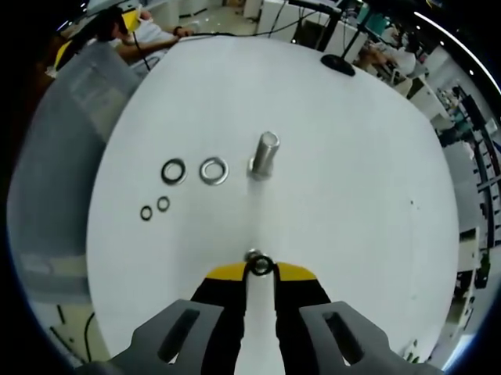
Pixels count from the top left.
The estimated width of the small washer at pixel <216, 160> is 3.5 cm.
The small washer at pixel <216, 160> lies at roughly 20.0 cm from the camera.
